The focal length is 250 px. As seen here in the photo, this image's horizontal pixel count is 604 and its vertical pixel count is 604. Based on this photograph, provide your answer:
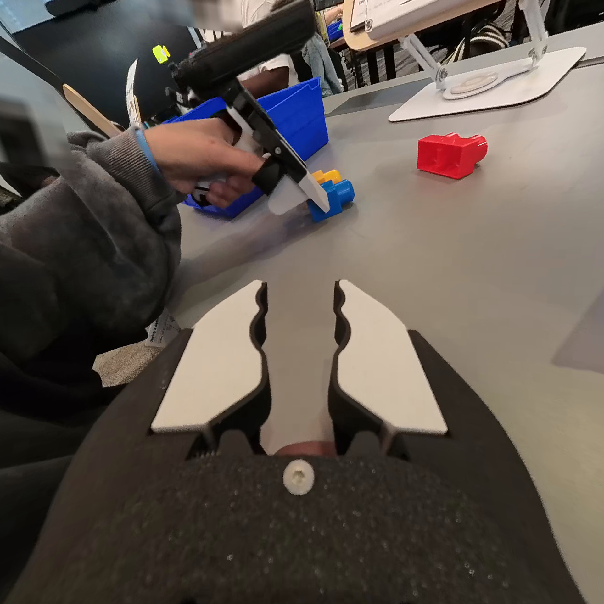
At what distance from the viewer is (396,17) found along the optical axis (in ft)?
1.067

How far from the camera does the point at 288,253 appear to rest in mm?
303

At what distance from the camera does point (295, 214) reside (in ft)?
1.192

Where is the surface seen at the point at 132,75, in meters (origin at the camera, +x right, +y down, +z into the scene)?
(-1.202, -1.602, 1.794)

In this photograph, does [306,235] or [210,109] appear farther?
[210,109]

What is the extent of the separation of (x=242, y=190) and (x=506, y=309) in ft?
0.902

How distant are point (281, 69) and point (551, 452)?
1.531 metres

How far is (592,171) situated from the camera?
0.209 meters

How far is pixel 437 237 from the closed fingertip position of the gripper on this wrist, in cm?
15.6

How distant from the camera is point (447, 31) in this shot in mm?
2067

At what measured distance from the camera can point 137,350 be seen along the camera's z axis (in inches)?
62.84

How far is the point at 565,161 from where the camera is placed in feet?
0.753

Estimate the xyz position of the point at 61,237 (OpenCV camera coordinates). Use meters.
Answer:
(-0.213, -0.057, 0.225)

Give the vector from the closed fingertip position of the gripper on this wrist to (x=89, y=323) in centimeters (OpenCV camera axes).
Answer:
(-21.8, 3.2, 11.8)

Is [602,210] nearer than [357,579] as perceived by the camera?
No

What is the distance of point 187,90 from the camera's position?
23.4cm

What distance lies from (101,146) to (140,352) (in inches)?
64.91

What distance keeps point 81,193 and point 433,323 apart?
0.975 ft

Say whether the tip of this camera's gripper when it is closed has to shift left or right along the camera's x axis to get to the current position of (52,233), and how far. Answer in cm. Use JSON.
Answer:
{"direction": "left", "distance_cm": 21.7}

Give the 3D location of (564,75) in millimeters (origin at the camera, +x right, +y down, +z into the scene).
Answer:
(342, -296, 331)

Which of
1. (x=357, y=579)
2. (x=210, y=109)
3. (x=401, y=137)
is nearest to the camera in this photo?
(x=357, y=579)

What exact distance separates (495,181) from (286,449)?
0.304 m

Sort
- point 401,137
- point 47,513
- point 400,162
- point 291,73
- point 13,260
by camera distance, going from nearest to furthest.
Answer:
point 47,513
point 13,260
point 400,162
point 401,137
point 291,73

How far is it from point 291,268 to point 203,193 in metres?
0.135

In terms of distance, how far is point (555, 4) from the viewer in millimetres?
1109

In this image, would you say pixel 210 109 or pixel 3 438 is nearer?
pixel 3 438

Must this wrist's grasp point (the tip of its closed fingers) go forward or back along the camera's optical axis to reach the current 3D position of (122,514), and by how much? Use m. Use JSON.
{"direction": "back", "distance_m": 0.099}
